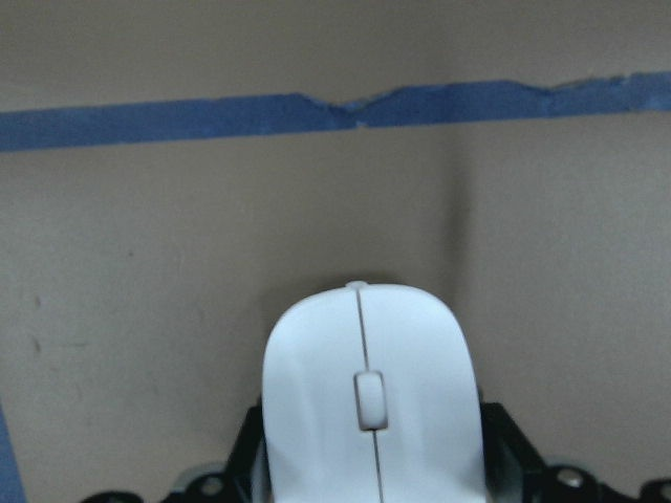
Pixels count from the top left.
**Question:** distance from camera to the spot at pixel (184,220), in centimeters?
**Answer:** It's roughly 13.5 cm from the lens.

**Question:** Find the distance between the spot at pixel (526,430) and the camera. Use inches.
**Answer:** It's about 6.1 in away.

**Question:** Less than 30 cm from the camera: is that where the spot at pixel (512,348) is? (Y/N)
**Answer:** Y.

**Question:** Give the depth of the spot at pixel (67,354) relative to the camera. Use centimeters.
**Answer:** The camera is 14.4 cm from the spot at pixel (67,354).

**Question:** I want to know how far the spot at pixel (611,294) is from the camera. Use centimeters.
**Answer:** 14.4 cm from the camera.

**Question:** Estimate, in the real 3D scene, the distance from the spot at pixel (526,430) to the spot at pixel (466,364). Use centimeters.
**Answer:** Around 4.7 cm, point to point.

